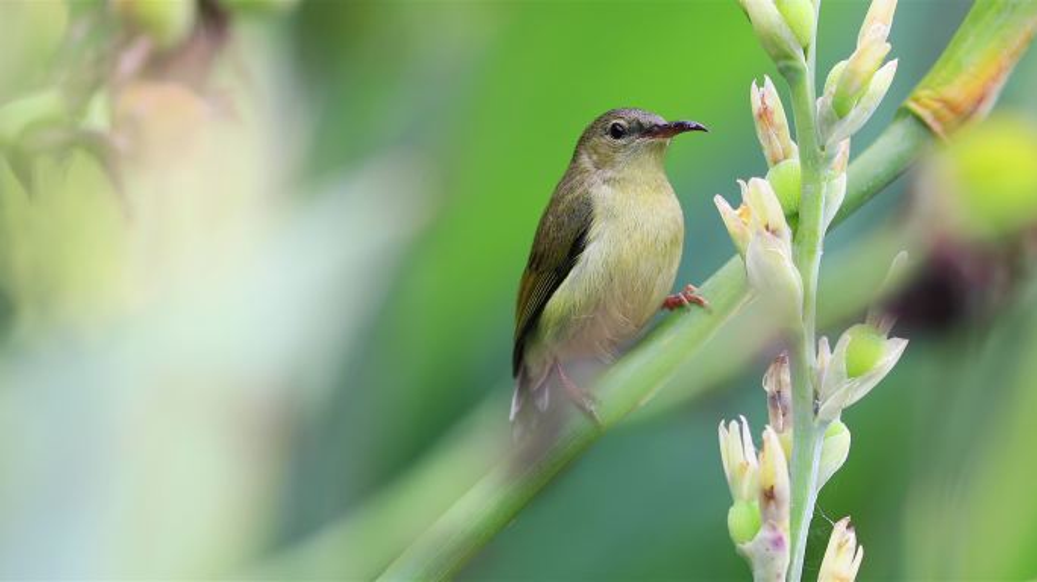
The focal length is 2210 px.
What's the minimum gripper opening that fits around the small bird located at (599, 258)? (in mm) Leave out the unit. 44
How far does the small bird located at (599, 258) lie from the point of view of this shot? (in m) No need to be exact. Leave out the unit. 0.56
